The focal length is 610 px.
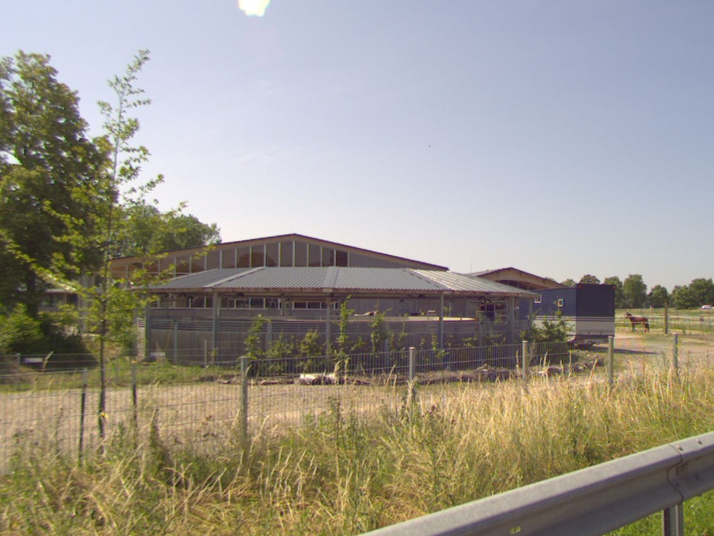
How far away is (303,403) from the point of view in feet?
47.2

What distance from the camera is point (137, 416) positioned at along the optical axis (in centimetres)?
1279

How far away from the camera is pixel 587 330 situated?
108 ft

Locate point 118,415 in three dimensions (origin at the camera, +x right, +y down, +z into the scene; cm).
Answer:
(-478, 288, 1288)

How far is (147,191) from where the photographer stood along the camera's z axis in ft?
26.1

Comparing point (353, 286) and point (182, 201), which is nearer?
point (182, 201)

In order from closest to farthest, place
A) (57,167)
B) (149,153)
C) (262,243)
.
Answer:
(149,153), (57,167), (262,243)

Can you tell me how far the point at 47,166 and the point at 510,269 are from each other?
33.5m

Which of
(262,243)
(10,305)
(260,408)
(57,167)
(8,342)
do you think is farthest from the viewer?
(262,243)

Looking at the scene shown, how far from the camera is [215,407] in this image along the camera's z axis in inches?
545

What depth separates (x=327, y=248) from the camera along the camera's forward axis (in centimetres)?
5276

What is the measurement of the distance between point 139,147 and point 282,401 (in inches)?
335

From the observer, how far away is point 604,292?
109ft

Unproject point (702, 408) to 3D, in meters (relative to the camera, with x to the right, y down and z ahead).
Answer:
(5.11, 2.00, 8.57)

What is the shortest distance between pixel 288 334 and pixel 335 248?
1173 inches

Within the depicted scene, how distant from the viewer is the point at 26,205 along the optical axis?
31231mm

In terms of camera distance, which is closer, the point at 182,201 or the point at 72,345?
the point at 182,201

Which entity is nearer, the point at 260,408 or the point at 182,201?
the point at 182,201

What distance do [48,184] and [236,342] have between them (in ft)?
51.3

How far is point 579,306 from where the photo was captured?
108 feet

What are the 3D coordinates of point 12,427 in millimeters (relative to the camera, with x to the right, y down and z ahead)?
(-6238, 2814, 11805)

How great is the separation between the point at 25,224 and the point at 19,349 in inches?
295

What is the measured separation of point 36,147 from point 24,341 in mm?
11455
